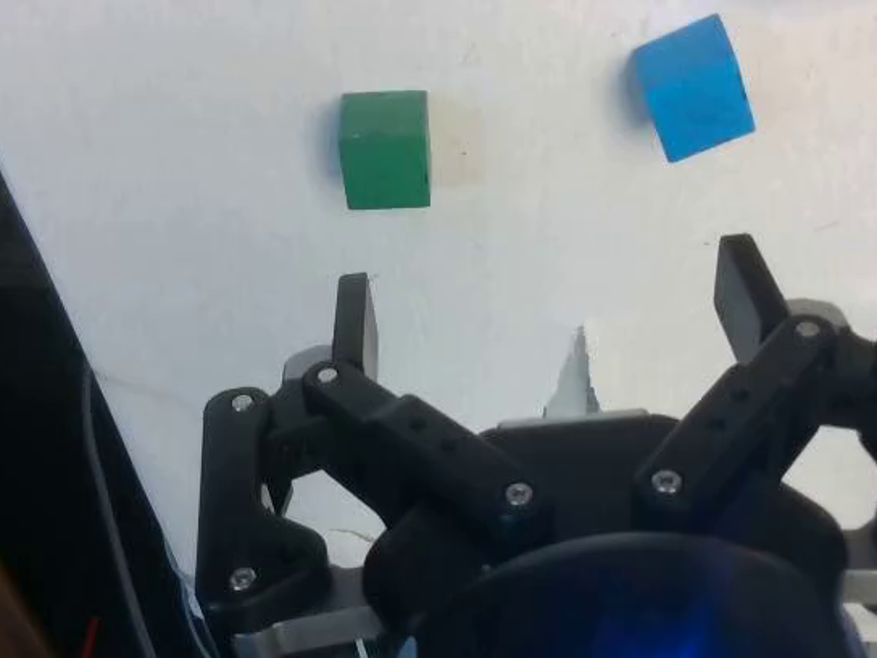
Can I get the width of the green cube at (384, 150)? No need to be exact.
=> ~49 millimetres
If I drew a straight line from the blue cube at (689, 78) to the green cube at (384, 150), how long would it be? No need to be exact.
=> ~166 millimetres
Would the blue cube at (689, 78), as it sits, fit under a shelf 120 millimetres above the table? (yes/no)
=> yes
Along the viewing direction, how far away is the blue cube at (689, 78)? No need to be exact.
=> ~514 millimetres
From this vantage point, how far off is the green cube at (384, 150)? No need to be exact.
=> ~551 millimetres
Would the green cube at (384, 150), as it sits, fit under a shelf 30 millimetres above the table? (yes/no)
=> no
